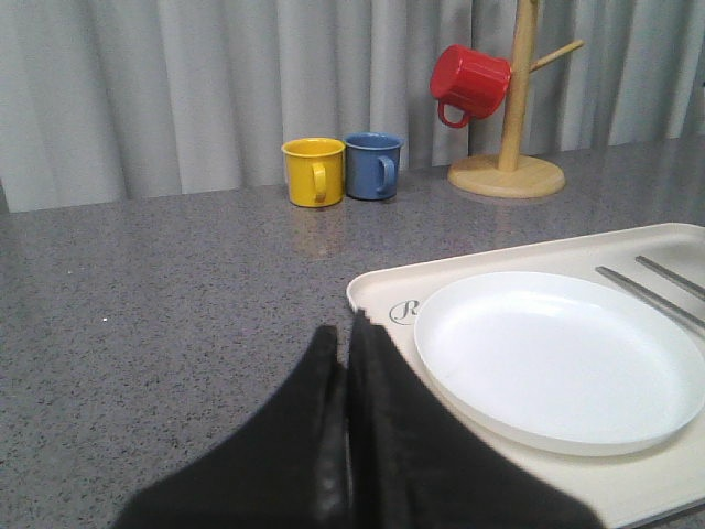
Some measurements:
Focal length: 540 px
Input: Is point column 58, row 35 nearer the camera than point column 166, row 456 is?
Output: No
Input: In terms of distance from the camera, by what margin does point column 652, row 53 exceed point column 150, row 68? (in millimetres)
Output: 183
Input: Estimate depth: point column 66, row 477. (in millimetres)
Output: 294
